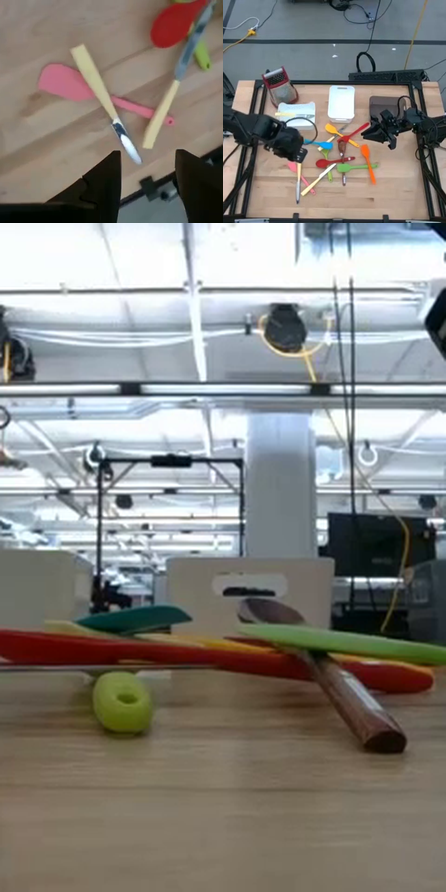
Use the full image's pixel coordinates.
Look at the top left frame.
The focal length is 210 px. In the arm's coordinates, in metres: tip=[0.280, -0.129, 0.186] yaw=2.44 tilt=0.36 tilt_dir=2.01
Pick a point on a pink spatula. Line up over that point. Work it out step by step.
Pink spatula: at (63, 82)
Where the gripper would land: (87, 69)
Offset right in the picture ≈ -0.030 m
Offset up in the picture ≈ -0.014 m
Picture right, in the arm's axes = (cos(yaw), sin(yaw)) = (cos(2.44), sin(2.44)) = (-0.764, 0.645)
Picture up, in the arm's axes = (-sin(yaw), cos(yaw)) = (-0.645, -0.764)
Move = offset right × picture right + offset up × picture up = -0.030 × (-0.764, 0.645) + (-0.014) × (-0.645, -0.764) = (0.032, -0.009) m
Target = tip + move = (0.280, -0.129) + (0.032, -0.009) = (0.312, -0.138) m
Distance to move = √(0.032² + (-0.009)²) = 0.033 m
Lined up before moving (within 0.02 m)? 0.033 ≥ 0.02, so no
